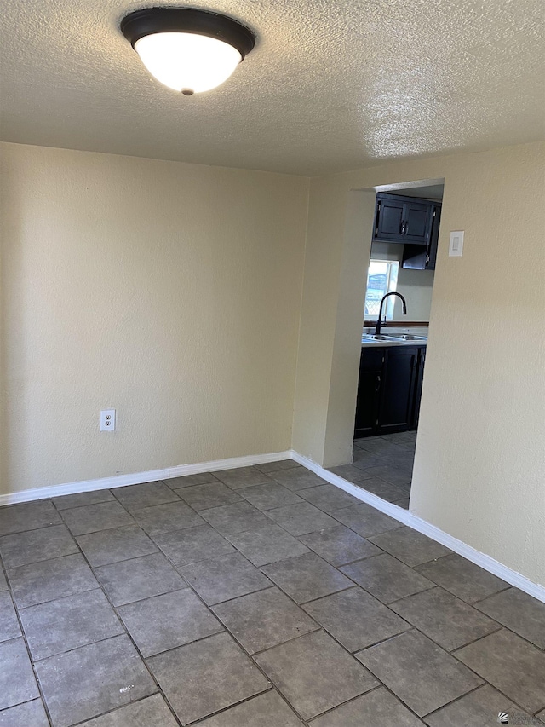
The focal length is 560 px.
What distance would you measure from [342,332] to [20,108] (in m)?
2.29

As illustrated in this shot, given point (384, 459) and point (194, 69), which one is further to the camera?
point (384, 459)

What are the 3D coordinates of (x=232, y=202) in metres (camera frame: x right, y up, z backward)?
(-0.26, 1.04, -3.62)

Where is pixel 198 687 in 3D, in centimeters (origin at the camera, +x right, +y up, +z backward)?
(-25, -111, -191)

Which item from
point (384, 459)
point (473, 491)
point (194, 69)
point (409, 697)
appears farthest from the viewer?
point (384, 459)

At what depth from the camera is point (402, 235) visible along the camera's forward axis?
473 centimetres

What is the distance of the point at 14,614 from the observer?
2236 mm

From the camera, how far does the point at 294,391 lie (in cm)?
413

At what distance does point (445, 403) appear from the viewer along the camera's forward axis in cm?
296

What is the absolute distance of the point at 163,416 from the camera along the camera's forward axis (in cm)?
364

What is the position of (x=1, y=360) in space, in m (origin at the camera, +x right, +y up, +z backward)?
(-1.51, 0.02, -3.11)

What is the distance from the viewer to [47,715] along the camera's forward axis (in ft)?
5.75

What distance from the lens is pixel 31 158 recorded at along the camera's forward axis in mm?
3016

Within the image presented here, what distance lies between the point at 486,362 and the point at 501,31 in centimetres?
168

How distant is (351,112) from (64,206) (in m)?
1.81

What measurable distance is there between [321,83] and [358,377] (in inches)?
95.6

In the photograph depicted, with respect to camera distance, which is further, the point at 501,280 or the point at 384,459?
the point at 384,459

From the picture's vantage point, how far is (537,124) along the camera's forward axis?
7.01 ft

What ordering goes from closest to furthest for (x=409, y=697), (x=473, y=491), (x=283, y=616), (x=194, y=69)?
(x=194, y=69) < (x=409, y=697) < (x=283, y=616) < (x=473, y=491)

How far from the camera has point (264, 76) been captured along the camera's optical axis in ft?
5.62

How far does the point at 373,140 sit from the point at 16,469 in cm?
263

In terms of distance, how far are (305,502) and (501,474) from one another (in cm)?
123

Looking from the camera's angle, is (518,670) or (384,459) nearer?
(518,670)
